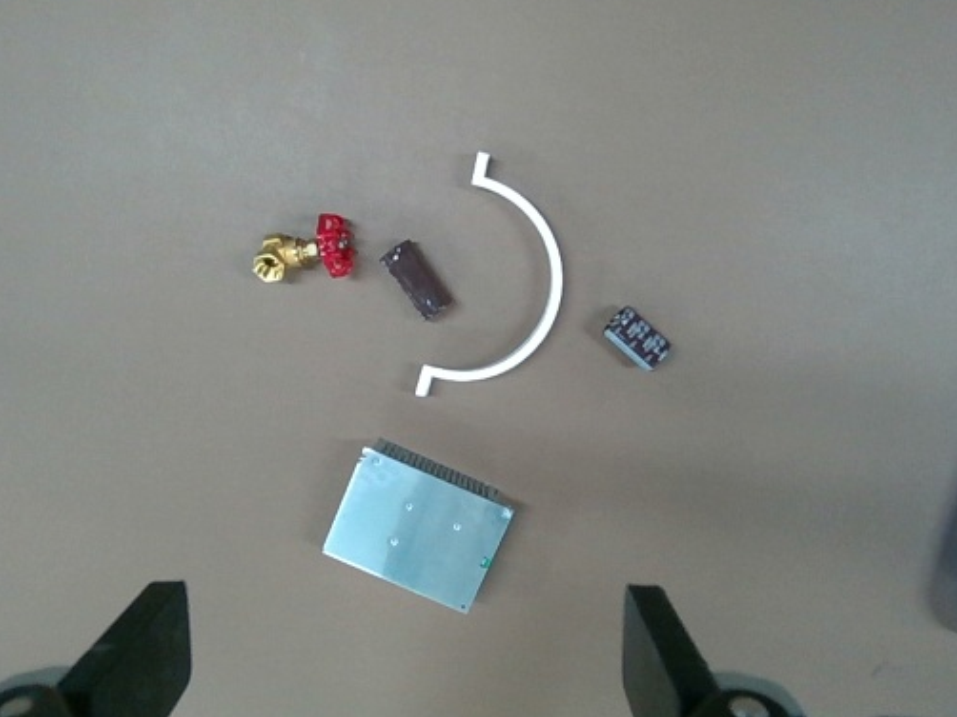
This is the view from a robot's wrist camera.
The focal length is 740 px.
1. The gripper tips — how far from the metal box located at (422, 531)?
About 441 mm.
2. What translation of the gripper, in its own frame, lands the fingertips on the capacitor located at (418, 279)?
17 mm left, 77 mm up, 427 mm forward.
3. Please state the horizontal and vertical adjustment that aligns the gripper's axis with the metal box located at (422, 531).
15 mm left, 124 mm down.
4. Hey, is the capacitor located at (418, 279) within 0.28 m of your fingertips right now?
Nope.
